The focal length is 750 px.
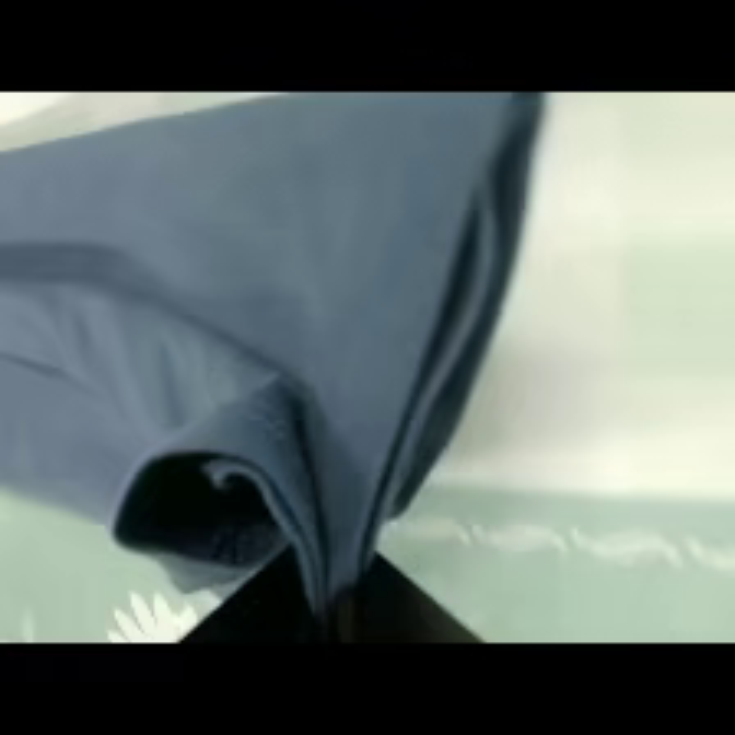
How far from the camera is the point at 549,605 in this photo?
0.908 feet

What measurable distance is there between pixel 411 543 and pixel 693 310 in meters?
0.14

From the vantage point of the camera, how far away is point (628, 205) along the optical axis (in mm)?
216

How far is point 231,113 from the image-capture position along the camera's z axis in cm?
26.7

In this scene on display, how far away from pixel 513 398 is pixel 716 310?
69mm

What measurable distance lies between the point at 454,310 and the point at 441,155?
49 millimetres

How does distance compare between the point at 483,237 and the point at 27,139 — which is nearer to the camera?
the point at 483,237

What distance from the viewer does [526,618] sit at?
28.4 cm

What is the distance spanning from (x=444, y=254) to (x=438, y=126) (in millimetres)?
39

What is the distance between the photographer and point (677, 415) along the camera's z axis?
23.1 centimetres

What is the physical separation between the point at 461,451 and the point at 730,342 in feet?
0.31

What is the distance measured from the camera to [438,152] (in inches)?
9.31

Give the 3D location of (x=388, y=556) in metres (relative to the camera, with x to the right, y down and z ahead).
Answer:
(0.029, 0.061, 0.308)

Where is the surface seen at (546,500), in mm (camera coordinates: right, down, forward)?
(80, 32, 265)

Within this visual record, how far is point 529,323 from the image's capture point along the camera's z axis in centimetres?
24.6

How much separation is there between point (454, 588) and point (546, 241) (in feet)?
0.46

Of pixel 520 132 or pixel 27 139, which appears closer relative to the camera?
pixel 520 132

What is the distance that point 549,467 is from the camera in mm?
261

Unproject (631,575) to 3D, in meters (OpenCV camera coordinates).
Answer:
(0.106, 0.057, 0.256)

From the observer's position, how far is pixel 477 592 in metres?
0.29

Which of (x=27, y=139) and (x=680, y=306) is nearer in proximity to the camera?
(x=680, y=306)
